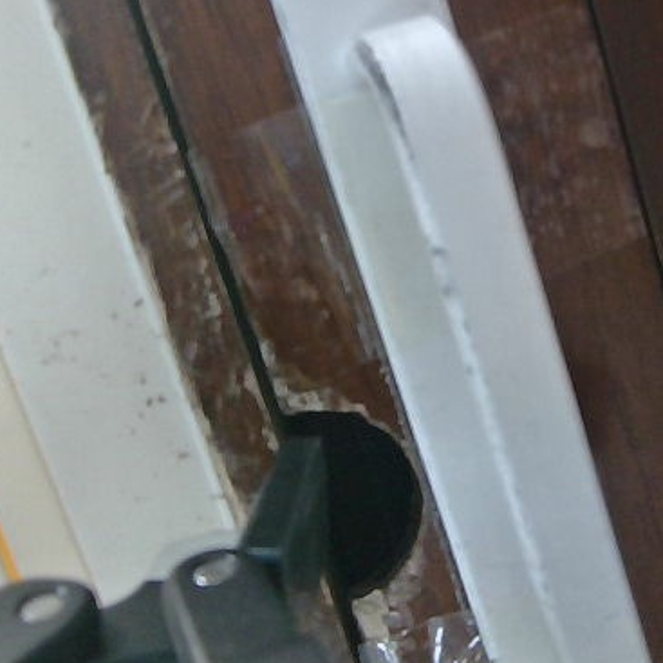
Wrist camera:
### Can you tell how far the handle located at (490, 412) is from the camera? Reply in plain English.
Its depth is about 0.125 m.

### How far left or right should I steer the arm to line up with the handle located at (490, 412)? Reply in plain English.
It's 0.005 m to the left.

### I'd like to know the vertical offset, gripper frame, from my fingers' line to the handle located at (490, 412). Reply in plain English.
You need 0.021 m up.

